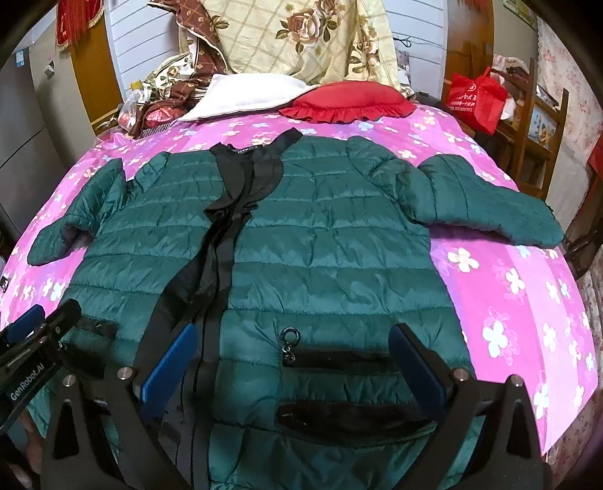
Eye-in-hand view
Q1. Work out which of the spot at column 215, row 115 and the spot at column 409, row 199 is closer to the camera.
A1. the spot at column 409, row 199

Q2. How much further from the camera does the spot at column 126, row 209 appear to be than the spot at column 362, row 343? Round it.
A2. 13cm

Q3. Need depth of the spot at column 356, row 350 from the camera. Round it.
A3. 15cm

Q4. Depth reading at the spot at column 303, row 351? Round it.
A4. 15cm

